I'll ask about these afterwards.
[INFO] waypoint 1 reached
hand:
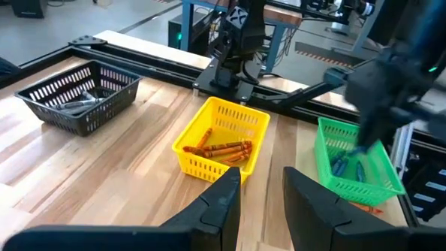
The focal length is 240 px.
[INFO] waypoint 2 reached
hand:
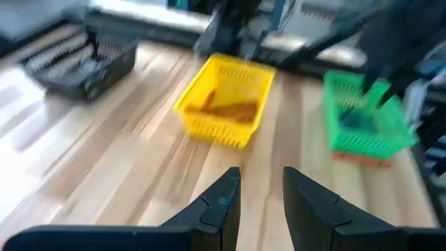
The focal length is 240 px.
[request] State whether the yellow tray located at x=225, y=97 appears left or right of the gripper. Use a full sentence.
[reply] To grasp the yellow tray located at x=225, y=97, the jaws have to slide left.
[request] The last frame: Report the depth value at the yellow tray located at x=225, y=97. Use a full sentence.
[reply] The z-distance from the camera to the yellow tray located at x=225, y=97 is 439 mm.
